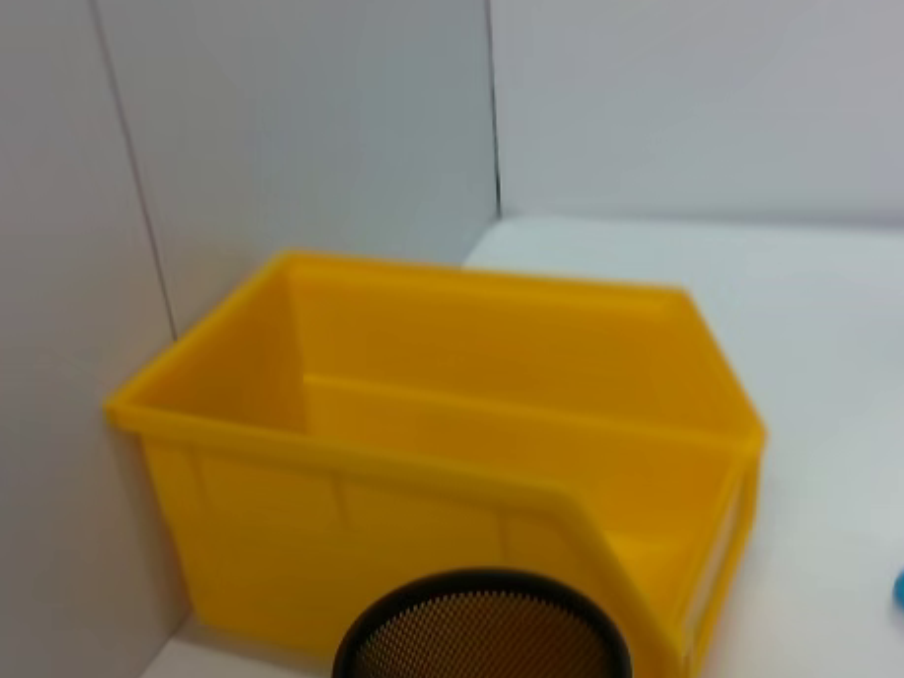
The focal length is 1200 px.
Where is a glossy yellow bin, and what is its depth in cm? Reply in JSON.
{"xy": [369, 426], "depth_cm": 56.5}
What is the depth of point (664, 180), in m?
0.811
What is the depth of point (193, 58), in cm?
48.0
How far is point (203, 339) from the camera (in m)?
0.494
